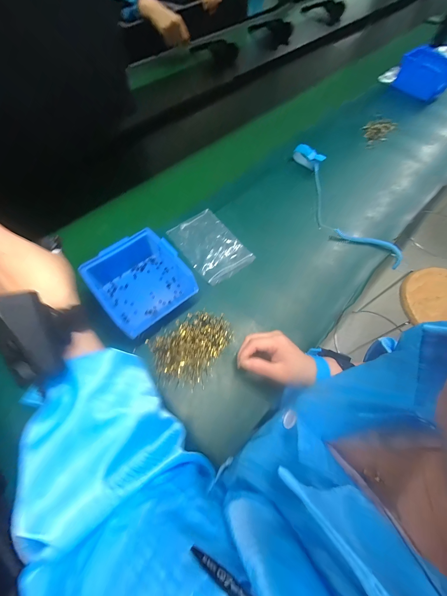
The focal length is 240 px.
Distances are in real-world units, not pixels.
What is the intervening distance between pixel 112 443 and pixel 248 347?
7.24 inches

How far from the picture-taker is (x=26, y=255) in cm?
22.7

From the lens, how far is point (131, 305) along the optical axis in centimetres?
38.9

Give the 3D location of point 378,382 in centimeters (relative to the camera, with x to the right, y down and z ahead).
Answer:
(15.7, 8.6, 24.1)

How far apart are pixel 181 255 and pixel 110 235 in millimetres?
193

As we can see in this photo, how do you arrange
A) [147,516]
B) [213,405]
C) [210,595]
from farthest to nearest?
[213,405] > [147,516] > [210,595]

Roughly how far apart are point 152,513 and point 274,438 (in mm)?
133

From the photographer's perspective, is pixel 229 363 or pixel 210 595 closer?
pixel 210 595

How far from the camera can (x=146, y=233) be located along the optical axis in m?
0.380

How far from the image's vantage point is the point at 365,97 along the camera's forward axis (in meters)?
0.727

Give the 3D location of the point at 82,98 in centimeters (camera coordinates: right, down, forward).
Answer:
(-42.7, -60.5, 72.0)

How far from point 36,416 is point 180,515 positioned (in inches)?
5.16

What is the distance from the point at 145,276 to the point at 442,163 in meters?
0.882

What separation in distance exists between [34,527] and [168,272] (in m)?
0.330

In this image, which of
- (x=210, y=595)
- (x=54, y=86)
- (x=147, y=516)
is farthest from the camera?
(x=54, y=86)

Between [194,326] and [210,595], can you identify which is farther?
[194,326]

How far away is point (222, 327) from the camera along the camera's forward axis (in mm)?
382

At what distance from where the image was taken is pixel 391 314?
1.158m

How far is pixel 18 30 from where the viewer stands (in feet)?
1.988

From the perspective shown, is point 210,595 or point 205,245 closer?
point 210,595

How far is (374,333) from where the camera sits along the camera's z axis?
1.143 metres

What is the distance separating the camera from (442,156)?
67.2cm

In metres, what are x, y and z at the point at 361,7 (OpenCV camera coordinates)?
(0.646, -1.360, 1.117)
